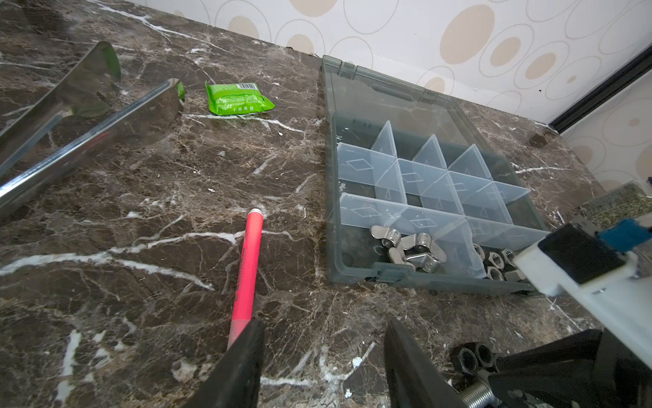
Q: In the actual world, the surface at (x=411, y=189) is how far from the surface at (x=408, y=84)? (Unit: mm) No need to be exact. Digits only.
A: 276
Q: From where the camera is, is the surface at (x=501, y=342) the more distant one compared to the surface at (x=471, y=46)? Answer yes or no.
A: No.
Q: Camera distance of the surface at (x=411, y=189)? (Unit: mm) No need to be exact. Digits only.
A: 322
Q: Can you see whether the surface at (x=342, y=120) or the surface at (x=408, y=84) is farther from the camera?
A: surface at (x=408, y=84)
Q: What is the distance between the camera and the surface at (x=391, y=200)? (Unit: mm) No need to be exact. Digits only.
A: 269
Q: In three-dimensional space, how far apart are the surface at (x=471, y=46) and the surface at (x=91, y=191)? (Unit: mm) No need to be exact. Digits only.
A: 691
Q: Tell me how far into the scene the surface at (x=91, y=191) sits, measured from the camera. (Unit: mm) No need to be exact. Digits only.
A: 212
